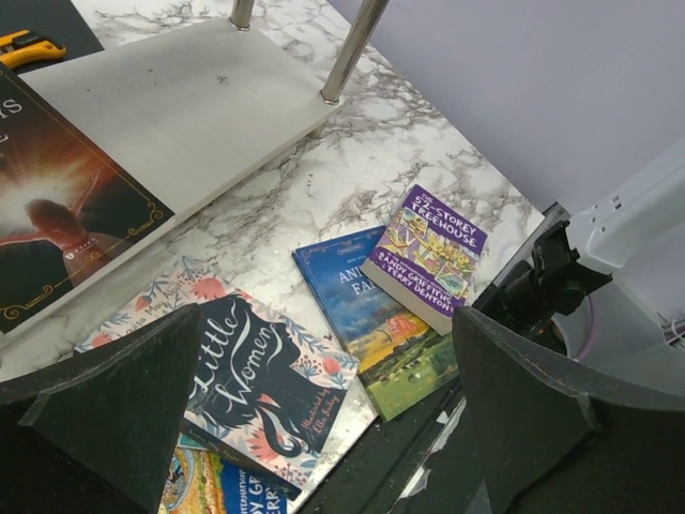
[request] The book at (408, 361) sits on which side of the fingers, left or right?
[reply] Right.
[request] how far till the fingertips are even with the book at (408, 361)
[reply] About 133 mm along the axis.
